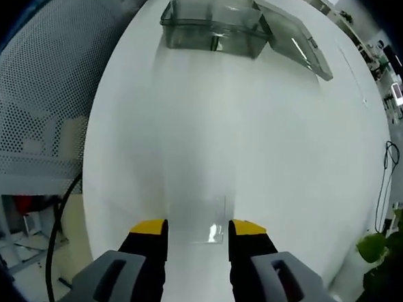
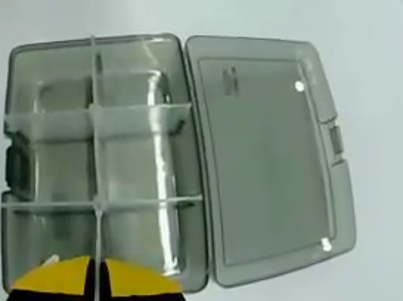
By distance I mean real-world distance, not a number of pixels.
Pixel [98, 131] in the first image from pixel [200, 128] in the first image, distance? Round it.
about 10 cm
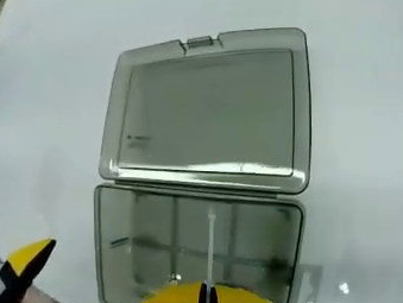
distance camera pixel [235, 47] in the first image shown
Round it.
about 13 cm
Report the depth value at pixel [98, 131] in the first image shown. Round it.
about 12 cm
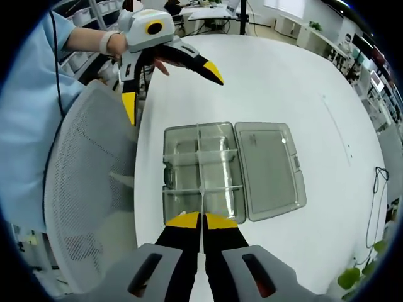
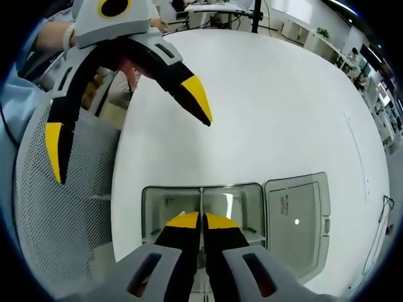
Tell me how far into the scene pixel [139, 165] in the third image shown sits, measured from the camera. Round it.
about 19 cm
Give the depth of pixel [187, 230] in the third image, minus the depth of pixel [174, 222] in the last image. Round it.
12 cm
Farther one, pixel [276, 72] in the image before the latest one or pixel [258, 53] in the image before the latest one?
pixel [258, 53] in the image before the latest one
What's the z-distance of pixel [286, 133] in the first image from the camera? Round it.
about 13 cm
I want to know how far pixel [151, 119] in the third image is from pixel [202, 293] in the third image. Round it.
about 14 cm
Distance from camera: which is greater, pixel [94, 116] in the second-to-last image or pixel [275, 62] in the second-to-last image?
pixel [275, 62] in the second-to-last image
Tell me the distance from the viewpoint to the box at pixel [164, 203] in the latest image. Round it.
about 15 cm
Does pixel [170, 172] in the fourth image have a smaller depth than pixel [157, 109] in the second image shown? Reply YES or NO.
NO
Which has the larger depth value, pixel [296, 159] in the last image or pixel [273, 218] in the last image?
pixel [296, 159] in the last image
